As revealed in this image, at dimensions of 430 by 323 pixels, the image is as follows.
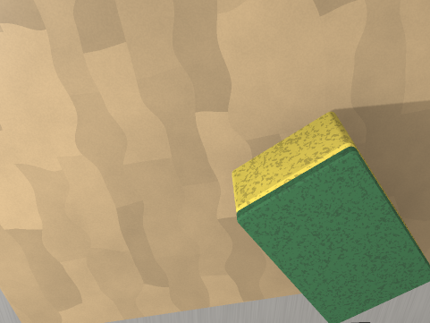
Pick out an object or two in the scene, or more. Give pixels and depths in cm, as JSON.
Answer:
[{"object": "sponge", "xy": [328, 222], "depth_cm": 20.4}]

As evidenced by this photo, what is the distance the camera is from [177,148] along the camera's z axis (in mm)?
229

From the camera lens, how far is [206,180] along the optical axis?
0.239m

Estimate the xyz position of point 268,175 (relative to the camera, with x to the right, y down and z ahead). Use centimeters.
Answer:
(2.5, 0.7, 21.1)

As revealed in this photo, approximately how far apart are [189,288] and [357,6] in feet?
0.611

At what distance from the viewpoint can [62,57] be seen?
20.2 cm

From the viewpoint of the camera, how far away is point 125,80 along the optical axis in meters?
0.209

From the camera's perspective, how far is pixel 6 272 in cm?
26.9

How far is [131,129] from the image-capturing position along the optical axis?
222mm

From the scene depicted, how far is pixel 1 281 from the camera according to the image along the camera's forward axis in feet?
0.895

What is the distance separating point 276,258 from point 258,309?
96mm

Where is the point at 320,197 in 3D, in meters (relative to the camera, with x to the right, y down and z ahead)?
(0.046, 0.016, 0.197)

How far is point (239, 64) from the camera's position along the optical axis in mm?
207
